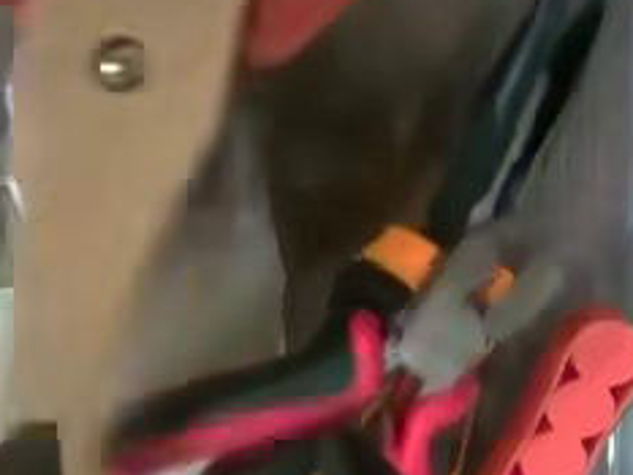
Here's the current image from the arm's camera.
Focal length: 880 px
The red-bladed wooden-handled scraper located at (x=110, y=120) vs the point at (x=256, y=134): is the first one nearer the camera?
Yes.
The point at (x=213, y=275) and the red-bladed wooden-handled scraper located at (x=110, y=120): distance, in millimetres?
Best guess: 39 mm.
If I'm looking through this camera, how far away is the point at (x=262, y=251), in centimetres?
Roughly 17.2 cm from the viewpoint.
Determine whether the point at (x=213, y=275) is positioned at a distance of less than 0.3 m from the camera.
Yes.
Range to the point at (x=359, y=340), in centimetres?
The camera is 16.4 cm from the point at (x=359, y=340).
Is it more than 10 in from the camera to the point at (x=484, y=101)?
No.
